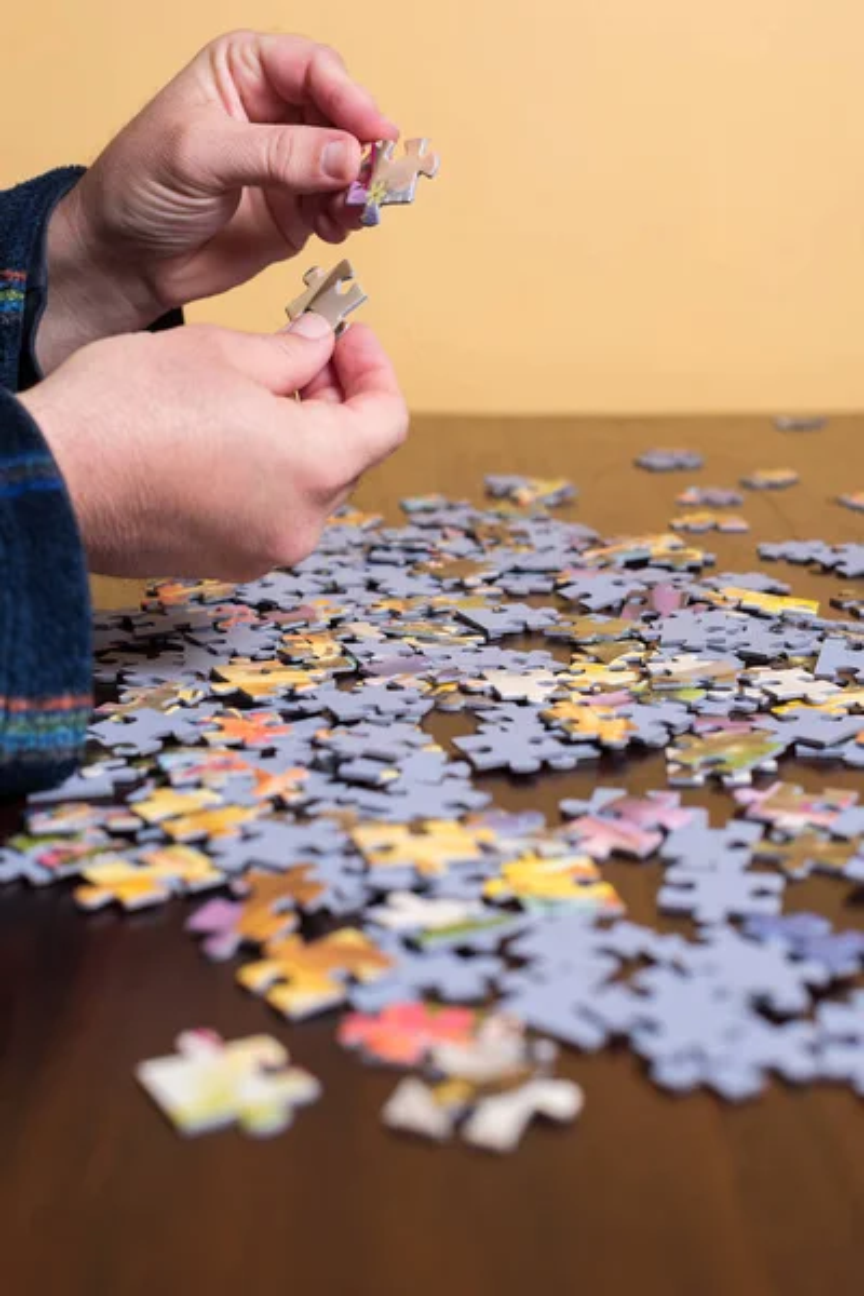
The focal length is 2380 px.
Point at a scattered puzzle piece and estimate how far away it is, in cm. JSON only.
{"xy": [227, 1085], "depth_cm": 32.2}
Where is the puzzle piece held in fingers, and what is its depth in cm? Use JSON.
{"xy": [392, 176], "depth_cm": 47.5}
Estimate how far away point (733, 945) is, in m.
0.34
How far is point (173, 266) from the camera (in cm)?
51.8
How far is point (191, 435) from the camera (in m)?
0.41
